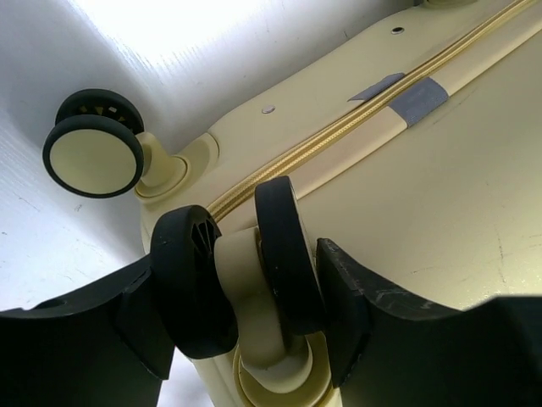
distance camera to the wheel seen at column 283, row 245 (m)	0.111
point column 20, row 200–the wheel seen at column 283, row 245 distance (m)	0.218
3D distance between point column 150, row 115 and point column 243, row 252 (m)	0.176
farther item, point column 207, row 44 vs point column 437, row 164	point column 207, row 44
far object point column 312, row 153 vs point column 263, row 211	point column 312, row 153
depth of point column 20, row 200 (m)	0.236
